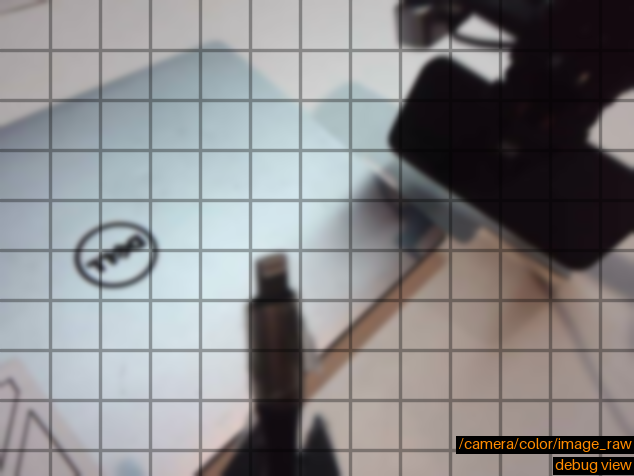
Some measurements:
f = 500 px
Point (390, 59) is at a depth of 43.9 cm.
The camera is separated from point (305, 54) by 42.3 cm.
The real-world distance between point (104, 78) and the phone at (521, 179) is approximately 29.6 cm.
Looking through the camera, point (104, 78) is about 36.8 cm away.
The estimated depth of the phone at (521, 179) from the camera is 30.8 cm.
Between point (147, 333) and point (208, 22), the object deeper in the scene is point (208, 22).
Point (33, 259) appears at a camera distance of 26.3 cm.
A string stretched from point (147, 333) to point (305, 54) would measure 27.4 cm.
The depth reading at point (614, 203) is 28.9 cm.
